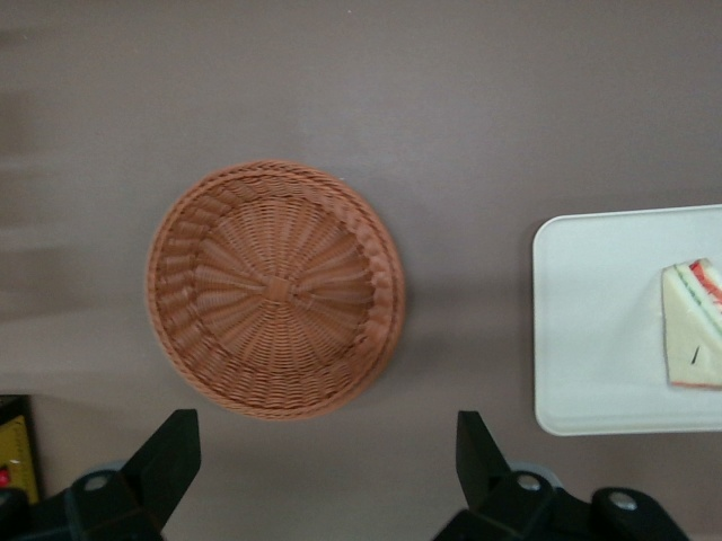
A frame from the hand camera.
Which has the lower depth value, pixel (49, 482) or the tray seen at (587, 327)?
the tray seen at (587, 327)
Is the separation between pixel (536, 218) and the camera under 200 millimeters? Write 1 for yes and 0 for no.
0
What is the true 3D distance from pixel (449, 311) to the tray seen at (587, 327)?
approx. 162 millimeters
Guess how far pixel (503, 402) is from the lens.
approx. 538 millimeters
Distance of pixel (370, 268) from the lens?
approx. 506 millimeters
